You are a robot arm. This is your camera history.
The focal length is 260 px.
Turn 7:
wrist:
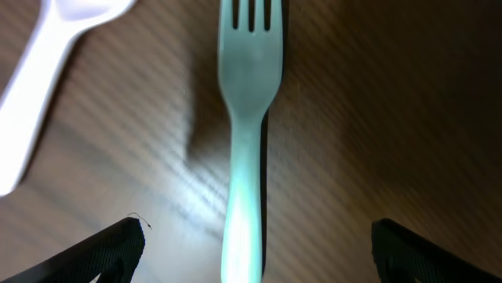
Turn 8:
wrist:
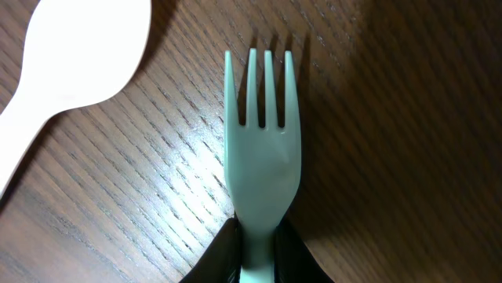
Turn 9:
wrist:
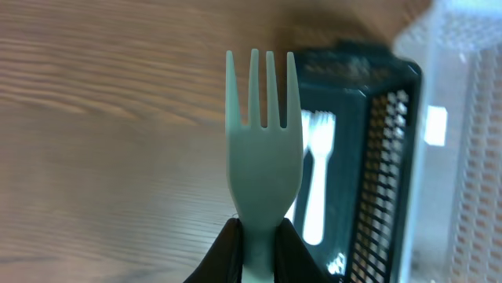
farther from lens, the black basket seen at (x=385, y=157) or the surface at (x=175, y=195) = The surface at (x=175, y=195).
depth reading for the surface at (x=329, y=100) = 12.4 inches.
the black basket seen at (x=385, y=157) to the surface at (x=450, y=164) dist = 4.9 inches.
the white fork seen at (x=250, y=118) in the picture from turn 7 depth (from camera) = 4.2 inches.
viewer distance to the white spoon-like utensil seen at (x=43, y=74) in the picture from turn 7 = 4.3 inches.
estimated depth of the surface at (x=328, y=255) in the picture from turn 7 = 5.2 inches.
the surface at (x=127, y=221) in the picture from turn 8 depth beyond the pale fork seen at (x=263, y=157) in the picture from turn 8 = 0.8 inches.
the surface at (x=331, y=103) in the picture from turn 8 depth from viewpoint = 3.0 inches.
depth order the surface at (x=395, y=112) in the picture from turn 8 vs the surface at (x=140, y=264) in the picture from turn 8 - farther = The surface at (x=140, y=264) in the picture from turn 8.
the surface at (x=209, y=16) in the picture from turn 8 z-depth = 2.9 inches.
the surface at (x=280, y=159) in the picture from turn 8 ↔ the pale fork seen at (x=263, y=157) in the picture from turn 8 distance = 0.2 inches.
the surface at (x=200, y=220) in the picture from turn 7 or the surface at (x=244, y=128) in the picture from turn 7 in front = The surface at (x=244, y=128) in the picture from turn 7.
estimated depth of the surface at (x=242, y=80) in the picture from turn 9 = 12.4 inches.
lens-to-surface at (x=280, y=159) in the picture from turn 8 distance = 3.2 inches.
